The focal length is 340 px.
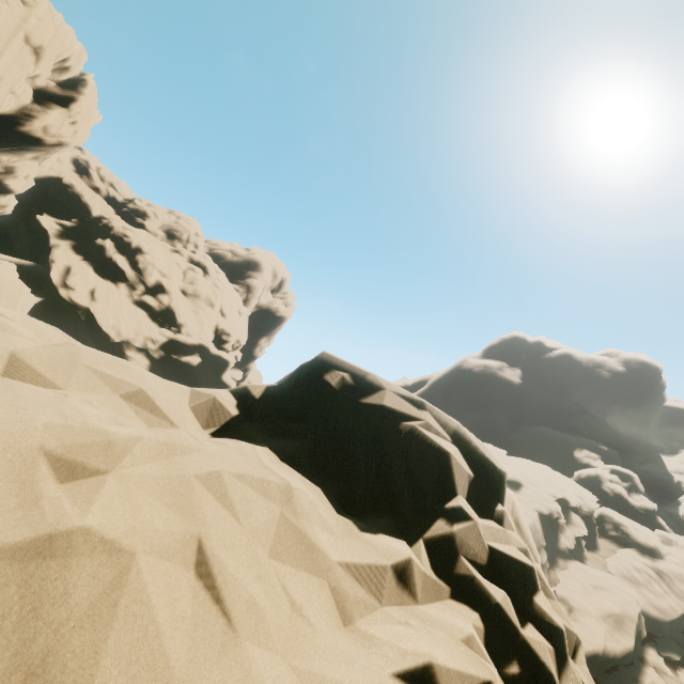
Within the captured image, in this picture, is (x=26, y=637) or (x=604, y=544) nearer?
(x=26, y=637)

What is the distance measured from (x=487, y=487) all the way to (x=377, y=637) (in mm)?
3053

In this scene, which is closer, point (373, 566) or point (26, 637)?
point (26, 637)

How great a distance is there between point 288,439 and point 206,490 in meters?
1.96

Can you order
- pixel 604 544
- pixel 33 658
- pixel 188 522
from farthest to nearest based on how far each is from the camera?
pixel 604 544
pixel 188 522
pixel 33 658

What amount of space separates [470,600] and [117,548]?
3472 millimetres

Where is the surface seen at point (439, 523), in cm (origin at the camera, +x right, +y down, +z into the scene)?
(116, 215, 406)

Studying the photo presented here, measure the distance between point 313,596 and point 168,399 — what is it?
2427 millimetres

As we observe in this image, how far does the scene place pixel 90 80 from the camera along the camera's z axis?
32.8m

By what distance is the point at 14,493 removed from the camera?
1743 mm

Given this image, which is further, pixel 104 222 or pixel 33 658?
pixel 104 222

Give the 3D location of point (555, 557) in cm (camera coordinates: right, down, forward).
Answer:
(1777, 1795, 2850)

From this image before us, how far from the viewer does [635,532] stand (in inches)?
1352

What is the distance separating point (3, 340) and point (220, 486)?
240cm

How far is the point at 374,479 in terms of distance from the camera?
4.35 m

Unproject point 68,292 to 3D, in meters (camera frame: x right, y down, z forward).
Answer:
(-25.65, -4.67, 32.12)

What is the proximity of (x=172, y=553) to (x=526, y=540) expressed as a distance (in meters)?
5.78

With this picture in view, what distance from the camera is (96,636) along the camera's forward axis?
1.56 meters

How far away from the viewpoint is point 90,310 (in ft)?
107

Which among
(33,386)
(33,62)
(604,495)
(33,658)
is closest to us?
(33,658)

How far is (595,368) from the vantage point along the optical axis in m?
71.4

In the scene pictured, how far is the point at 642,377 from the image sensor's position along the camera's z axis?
66.2 meters

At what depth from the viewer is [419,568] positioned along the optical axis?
11.2 feet
